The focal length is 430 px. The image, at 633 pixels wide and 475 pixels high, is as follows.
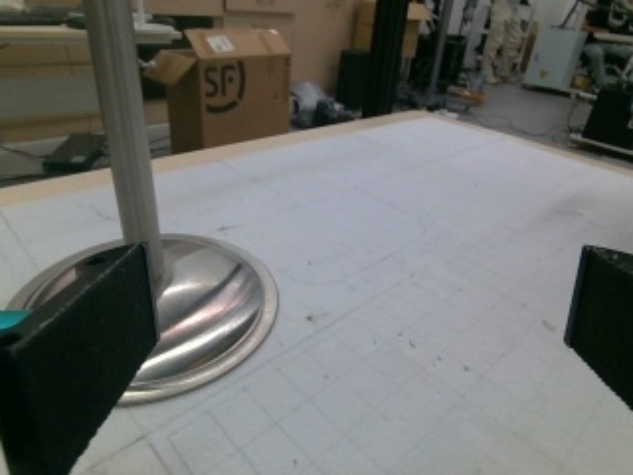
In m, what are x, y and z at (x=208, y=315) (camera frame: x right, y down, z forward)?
(-0.058, 0.042, 0.233)

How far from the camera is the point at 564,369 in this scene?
0.230m

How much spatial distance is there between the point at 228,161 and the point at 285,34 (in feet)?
9.325

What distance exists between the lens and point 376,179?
447mm

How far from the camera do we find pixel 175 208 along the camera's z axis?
13.95 inches

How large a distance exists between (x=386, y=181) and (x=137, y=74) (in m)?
0.297

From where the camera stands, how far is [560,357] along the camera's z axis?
0.237 metres

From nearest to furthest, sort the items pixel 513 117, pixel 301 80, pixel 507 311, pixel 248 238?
pixel 507 311
pixel 248 238
pixel 301 80
pixel 513 117

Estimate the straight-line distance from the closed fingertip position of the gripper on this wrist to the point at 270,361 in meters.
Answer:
0.125

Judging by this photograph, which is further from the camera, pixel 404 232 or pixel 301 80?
pixel 301 80

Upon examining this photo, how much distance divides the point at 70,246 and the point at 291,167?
0.233 m

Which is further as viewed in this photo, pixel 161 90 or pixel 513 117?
pixel 513 117

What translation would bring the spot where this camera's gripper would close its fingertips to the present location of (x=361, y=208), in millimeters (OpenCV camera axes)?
(29, -32, 269)

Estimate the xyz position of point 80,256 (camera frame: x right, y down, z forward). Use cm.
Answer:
(-15.3, 1.2, 27.6)

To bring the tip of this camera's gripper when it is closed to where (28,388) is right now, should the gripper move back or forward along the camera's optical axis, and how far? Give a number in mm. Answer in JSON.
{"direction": "back", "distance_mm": 58}

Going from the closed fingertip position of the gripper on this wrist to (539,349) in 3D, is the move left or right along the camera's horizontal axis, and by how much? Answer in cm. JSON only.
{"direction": "right", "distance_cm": 11.5}

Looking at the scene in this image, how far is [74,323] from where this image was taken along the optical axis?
0.065 meters

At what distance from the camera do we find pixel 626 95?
2.591 meters

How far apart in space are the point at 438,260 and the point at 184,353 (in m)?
0.191

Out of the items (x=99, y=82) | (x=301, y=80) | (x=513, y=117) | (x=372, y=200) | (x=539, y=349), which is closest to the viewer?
(x=99, y=82)

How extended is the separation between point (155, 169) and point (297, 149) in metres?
0.168

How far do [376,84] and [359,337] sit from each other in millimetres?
1412

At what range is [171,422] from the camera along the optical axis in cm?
18.2

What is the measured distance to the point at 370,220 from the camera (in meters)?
0.364

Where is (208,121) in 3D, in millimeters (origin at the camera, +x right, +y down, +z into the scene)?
(-465, -500, 1844)

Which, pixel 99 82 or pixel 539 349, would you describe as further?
pixel 539 349

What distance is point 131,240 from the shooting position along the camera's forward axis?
0.225 meters
